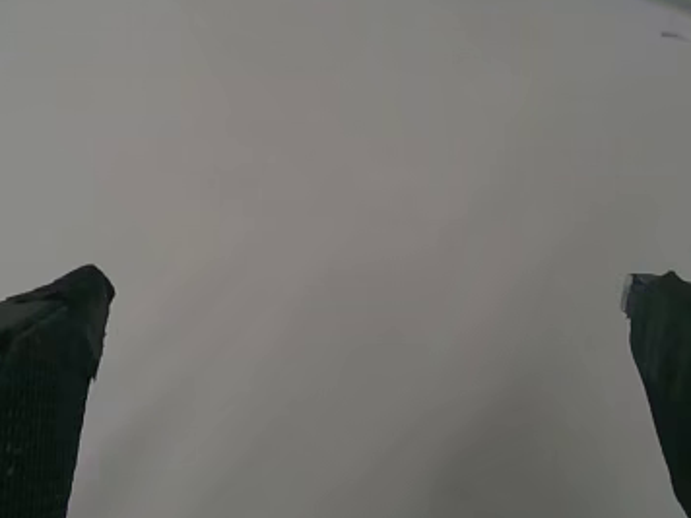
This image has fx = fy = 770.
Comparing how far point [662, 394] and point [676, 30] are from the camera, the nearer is point [662, 394].
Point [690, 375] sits 8.6 centimeters from the camera.
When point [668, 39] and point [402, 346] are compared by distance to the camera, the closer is point [402, 346].
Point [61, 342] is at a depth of 8.3 centimeters.
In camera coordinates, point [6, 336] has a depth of 7.3 centimeters.
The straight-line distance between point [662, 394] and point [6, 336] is 7.3 centimeters.
